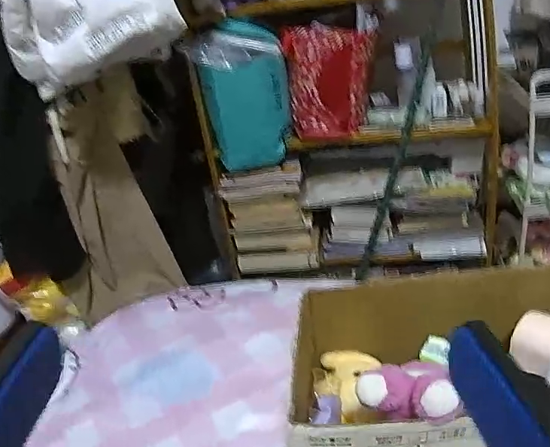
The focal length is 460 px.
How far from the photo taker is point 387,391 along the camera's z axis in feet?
0.79

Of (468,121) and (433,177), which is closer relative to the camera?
(468,121)

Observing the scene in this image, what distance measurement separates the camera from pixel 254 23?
956mm

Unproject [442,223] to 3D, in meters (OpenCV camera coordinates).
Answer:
(0.428, 0.005, 1.140)

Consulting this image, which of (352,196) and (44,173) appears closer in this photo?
(44,173)

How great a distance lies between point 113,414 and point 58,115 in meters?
0.71

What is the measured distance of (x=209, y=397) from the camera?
42.2cm

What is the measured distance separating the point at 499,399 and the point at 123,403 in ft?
1.42

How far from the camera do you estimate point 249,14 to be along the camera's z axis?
3.123 ft

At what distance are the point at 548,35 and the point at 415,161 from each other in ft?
1.54

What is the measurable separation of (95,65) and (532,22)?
106.6 cm

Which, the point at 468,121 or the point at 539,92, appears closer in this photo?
the point at 539,92

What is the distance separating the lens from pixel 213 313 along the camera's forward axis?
55.1cm

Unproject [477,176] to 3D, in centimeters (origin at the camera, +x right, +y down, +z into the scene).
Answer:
(51.4, -11.3, 109.8)

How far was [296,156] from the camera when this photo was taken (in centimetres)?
111.2

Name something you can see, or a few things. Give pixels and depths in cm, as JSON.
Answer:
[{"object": "yellow plush toy", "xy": [341, 367], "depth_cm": 36.4}]

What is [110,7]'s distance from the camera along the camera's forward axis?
651mm

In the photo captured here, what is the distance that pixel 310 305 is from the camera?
14.82 inches
